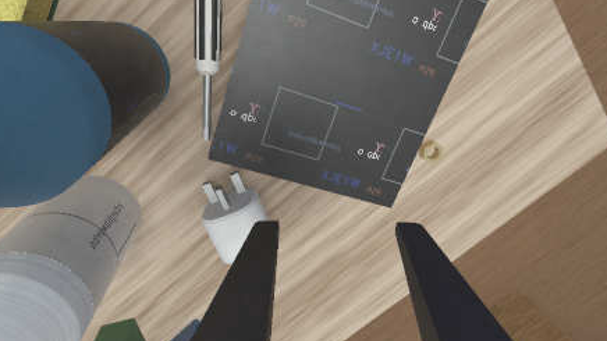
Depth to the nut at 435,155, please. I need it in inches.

12 inches

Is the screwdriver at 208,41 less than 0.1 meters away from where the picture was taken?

no

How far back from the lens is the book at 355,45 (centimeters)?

24 centimeters

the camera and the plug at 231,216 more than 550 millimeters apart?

no

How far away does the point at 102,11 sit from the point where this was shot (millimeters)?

234 millimeters

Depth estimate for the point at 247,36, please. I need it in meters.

0.23 meters

